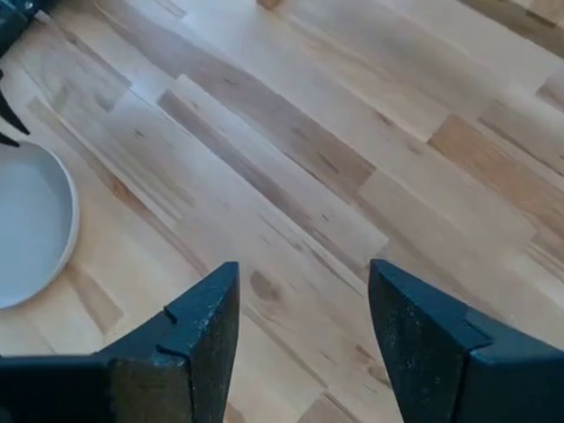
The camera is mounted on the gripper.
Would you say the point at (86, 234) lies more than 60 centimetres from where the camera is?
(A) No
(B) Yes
A
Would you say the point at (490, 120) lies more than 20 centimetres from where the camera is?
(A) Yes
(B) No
A
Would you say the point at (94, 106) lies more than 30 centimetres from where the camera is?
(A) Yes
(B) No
A
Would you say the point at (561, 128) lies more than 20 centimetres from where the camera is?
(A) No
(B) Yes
B
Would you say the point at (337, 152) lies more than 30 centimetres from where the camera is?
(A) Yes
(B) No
A
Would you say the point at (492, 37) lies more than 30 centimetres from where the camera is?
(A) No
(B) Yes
B
